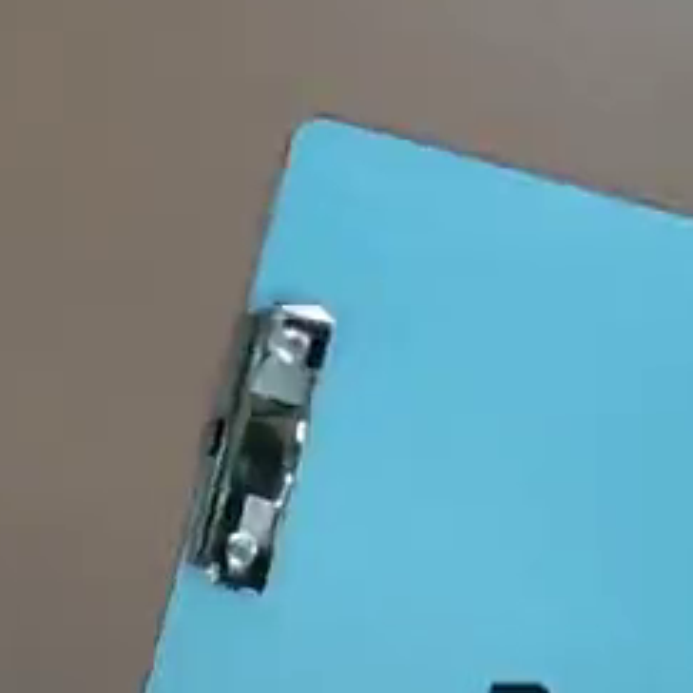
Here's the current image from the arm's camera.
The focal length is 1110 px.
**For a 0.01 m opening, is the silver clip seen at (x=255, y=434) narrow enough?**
No

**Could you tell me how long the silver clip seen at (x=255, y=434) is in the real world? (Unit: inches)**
3.9 in

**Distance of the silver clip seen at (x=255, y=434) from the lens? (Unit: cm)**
37.1 cm

